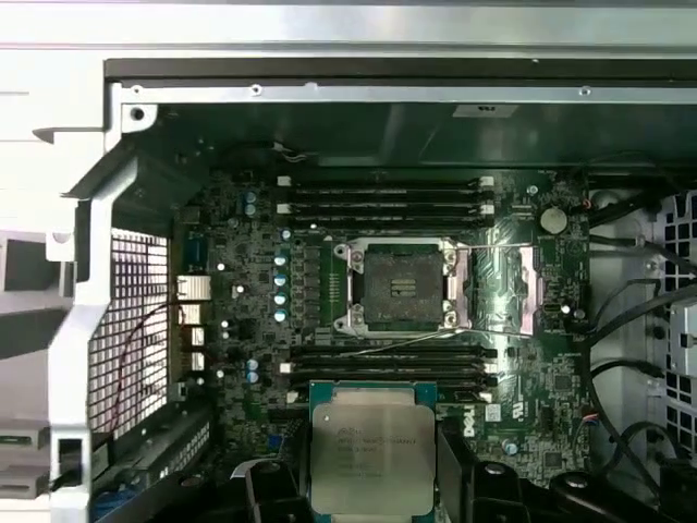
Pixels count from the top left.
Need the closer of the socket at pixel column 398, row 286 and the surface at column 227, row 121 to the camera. The surface at column 227, row 121
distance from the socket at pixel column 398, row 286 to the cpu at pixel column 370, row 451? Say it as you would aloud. Eighteen centimetres
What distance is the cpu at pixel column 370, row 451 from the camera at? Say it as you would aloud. Fifteen centimetres
